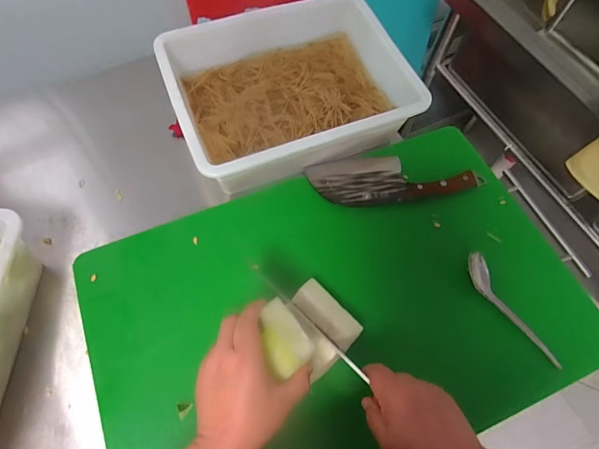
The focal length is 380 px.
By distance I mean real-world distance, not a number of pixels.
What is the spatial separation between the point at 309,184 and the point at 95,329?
0.36 metres

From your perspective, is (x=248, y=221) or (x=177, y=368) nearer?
(x=177, y=368)

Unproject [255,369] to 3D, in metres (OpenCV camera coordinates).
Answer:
(-0.039, 0.127, 0.332)

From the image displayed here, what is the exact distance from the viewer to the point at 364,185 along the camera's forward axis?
596mm

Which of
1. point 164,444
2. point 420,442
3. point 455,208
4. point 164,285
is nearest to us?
point 420,442

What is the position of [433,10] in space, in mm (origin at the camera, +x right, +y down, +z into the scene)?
(436, -698, 1246)

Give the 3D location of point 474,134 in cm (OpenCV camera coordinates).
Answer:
(75.4, -38.7, 165.3)

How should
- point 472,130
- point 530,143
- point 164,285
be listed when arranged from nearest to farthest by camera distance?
point 164,285 < point 530,143 < point 472,130

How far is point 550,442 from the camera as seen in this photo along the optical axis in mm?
1231

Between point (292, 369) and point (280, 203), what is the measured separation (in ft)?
0.91

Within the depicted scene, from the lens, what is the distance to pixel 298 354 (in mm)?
362

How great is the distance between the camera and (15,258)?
455 millimetres

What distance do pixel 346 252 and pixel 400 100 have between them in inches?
10.25

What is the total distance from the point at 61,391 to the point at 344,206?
459 millimetres

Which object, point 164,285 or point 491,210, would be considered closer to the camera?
point 164,285

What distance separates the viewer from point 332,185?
59.8 cm

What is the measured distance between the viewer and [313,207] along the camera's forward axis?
1.865 ft

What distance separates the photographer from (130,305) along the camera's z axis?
50.1 centimetres

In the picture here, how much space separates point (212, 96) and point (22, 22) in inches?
17.45

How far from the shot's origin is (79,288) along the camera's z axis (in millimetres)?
508

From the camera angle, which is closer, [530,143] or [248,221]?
[248,221]

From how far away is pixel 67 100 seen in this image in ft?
2.72

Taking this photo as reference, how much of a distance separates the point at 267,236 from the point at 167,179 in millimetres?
272
